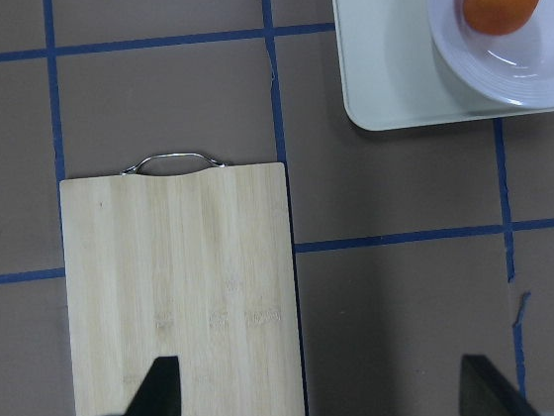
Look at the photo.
Measure the surface at [252, 160] to the surface at [88, 14], straight line.
around 24 cm
Work out how far the surface at [144, 26] is from the camera's viewpoint.
around 51 cm
Determine whether the surface at [252, 160] is located at a distance greater than 110 cm from the camera. Write 1 for yes and 0 for no.
0
Does the surface at [223, 364] lie beyond 26 cm of the camera? Write 1 for yes and 0 for no.
1
Is the surface at [88, 14] more than 28 cm from where the picture was taken? Write 1 for yes and 0 for no.
1
Is distance camera to the surface at [198, 265] smaller than 20 cm? Write 1 for yes and 0 for no.
0
Taking depth into account, what's the distance between the surface at [198, 265] and the surface at [223, 364]?
around 11 cm
